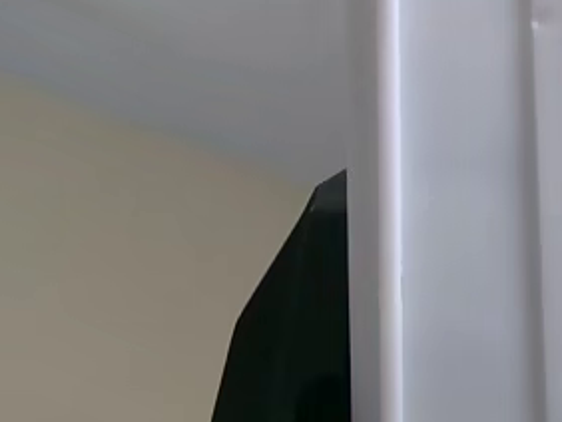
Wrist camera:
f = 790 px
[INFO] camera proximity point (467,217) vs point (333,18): point (467,217)
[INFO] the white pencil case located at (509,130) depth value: 7 cm
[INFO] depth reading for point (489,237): 7 cm
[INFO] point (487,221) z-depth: 7 cm
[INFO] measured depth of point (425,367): 7 cm
